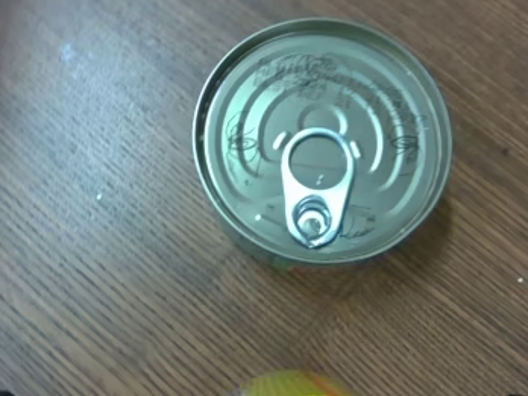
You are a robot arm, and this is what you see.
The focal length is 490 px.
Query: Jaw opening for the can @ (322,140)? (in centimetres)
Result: 7.6 cm
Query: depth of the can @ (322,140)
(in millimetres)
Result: 145 mm
